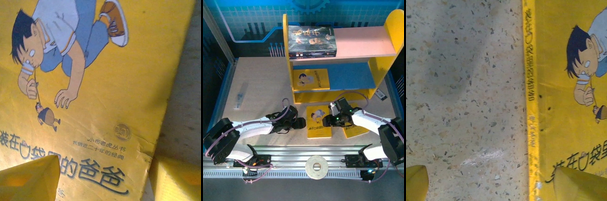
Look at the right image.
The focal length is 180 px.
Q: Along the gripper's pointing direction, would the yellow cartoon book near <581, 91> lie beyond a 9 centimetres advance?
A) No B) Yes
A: A
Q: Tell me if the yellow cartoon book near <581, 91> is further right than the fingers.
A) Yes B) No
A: A
